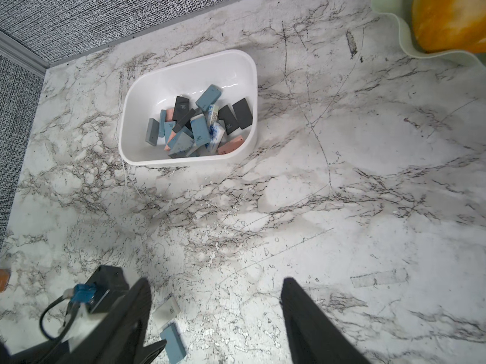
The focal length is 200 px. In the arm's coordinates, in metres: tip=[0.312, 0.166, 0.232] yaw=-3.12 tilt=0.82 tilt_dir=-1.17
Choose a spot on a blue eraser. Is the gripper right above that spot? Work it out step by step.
Blue eraser: at (172, 342)
Where the gripper would land: (275, 258)
Gap right in the image ≈ -0.158 m
Gap up in the image ≈ -0.117 m
Image right, in the arm's axes = (cos(yaw), sin(yaw)) = (cos(-3.12), sin(-3.12)) = (-1.000, -0.022)
Image up, in the arm's axes = (-sin(yaw), cos(yaw)) = (0.022, -1.000)
Move = gap right × image right + gap up × image up = -0.158 × (-1.000, -0.022) + (-0.117) × (0.022, -1.000) = (0.155, 0.120) m
New position = tip + move = (0.312, 0.166) + (0.155, 0.120) = (0.467, 0.286) m
Distance to move = √(0.155² + 0.120²) = 0.196 m
Lined up (within 0.02 m)? 0.196 ≥ 0.02, so no
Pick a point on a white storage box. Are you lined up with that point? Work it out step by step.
White storage box: at (185, 72)
Where the gripper would land: (275, 258)
Gap right in the image ≈ -0.127 m
Gap up in the image ≈ 0.288 m
Image right, in the arm's axes = (cos(yaw), sin(yaw)) = (cos(-3.12), sin(-3.12)) = (-1.000, -0.022)
Image up, in the arm's axes = (-sin(yaw), cos(yaw)) = (0.022, -1.000)
Move = gap right × image right + gap up × image up = -0.127 × (-1.000, -0.022) + 0.288 × (0.022, -1.000) = (0.133, -0.285) m
New position = tip + move = (0.312, 0.166) + (0.133, -0.285) = (0.445, -0.119) m
Distance to move = √(0.133² + (-0.285)²) = 0.315 m
Lined up (within 0.02 m)? 0.315 ≥ 0.02, so no
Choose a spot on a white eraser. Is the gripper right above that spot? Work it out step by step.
White eraser: at (166, 309)
Where the gripper would land: (275, 258)
Gap right in the image ≈ -0.177 m
Gap up in the image ≈ -0.079 m
Image right, in the arm's axes = (cos(yaw), sin(yaw)) = (cos(-3.12), sin(-3.12)) = (-1.000, -0.022)
Image up, in the arm's axes = (-sin(yaw), cos(yaw)) = (0.022, -1.000)
Move = gap right × image right + gap up × image up = -0.177 × (-1.000, -0.022) + (-0.079) × (0.022, -1.000) = (0.175, 0.083) m
New position = tip + move = (0.312, 0.166) + (0.175, 0.083) = (0.487, 0.249) m
Distance to move = √(0.175² + 0.083²) = 0.194 m
Lined up (within 0.02 m)? 0.194 ≥ 0.02, so no
